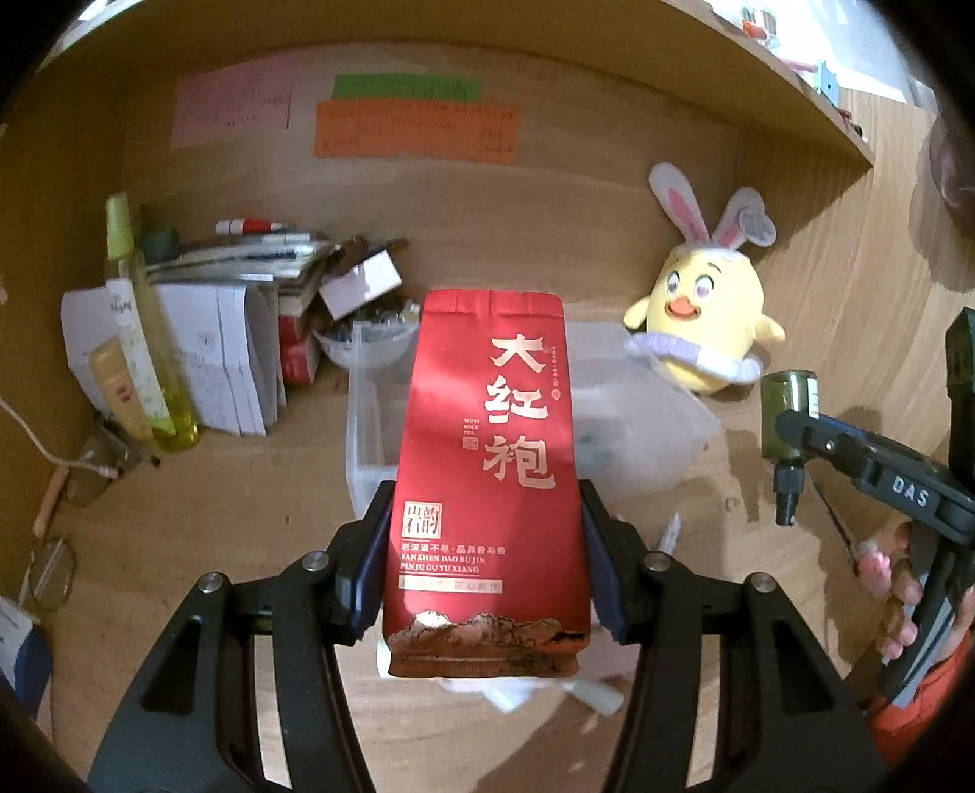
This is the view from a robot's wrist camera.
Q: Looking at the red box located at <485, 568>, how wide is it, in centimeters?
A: 5.1 centimeters
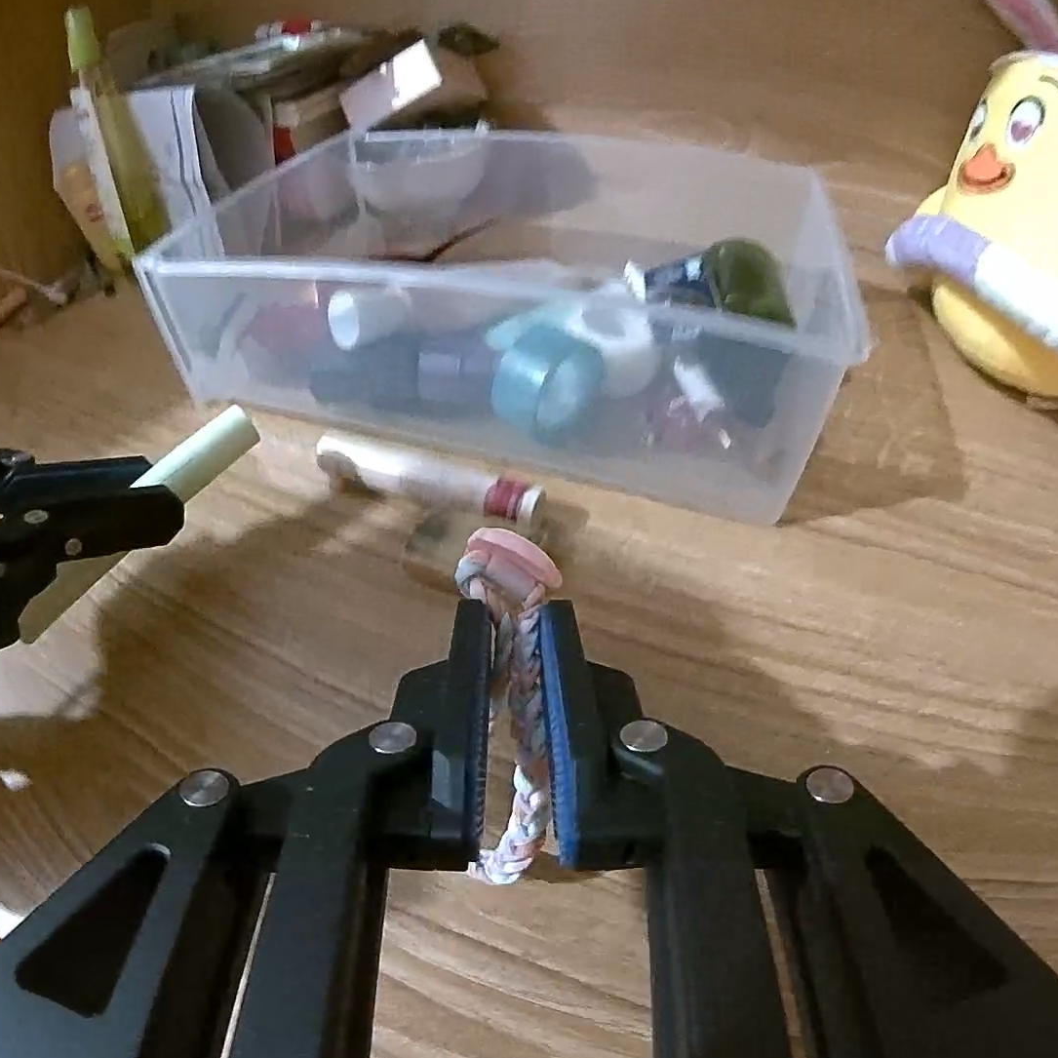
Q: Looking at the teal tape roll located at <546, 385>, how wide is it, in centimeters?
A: 3.1 centimeters
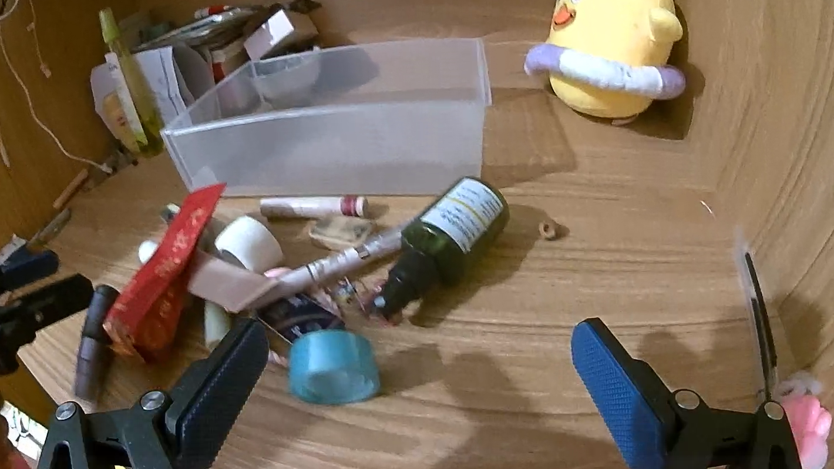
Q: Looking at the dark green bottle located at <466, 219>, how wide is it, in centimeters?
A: 3.9 centimeters
